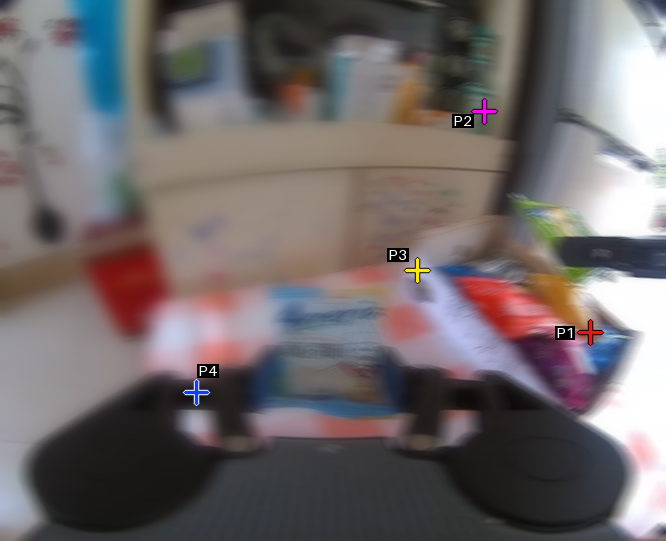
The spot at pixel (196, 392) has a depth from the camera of 9.0 centimetres.
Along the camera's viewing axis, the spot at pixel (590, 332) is 24.8 centimetres out.
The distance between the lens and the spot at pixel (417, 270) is 37.3 centimetres.
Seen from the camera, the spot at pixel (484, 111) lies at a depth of 39.7 centimetres.
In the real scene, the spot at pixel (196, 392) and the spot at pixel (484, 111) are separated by 52.1 centimetres, point to point.
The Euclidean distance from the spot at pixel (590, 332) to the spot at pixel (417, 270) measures 23.0 centimetres.
